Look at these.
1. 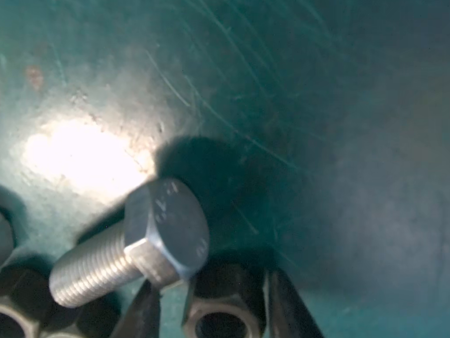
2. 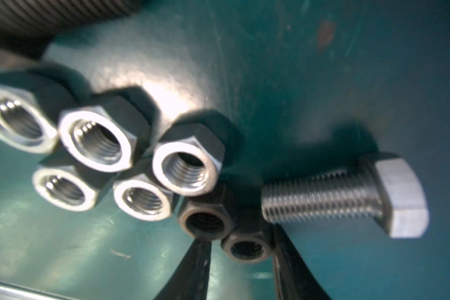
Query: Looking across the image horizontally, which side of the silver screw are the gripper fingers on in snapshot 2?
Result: Left
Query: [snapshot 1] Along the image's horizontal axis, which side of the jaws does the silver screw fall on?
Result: Left
